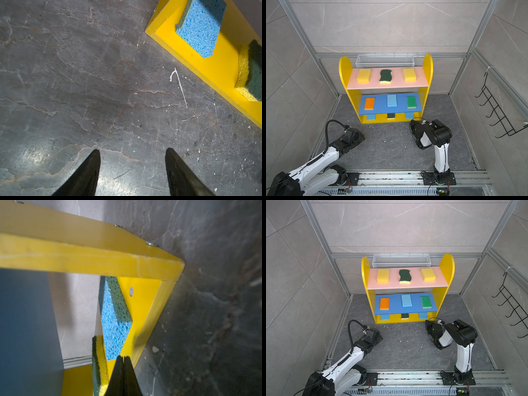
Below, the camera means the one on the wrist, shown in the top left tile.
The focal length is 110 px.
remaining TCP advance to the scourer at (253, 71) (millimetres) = 154
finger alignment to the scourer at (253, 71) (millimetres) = 248 right, 25 up
